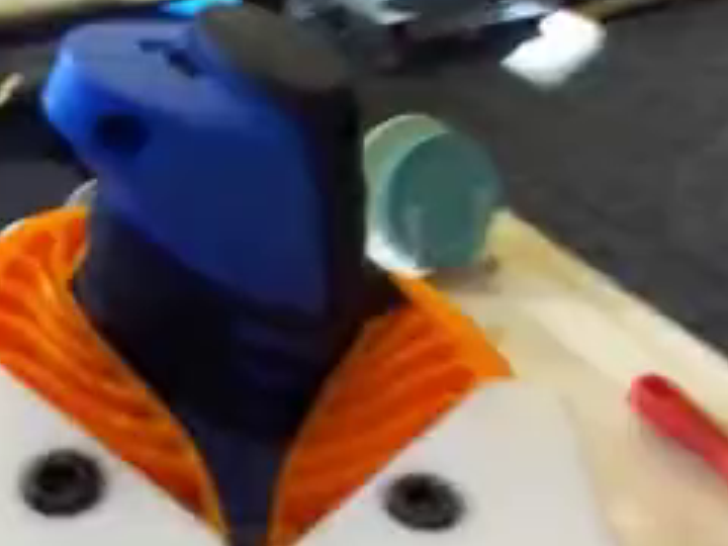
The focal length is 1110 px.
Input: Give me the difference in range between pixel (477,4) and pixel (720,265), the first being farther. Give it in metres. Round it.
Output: About 1.6 m.
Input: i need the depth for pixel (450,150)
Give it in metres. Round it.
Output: About 0.9 m.
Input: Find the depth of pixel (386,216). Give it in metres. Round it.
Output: About 0.9 m.
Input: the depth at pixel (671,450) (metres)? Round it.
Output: About 0.8 m.
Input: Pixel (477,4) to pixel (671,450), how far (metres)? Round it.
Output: About 3.9 m.
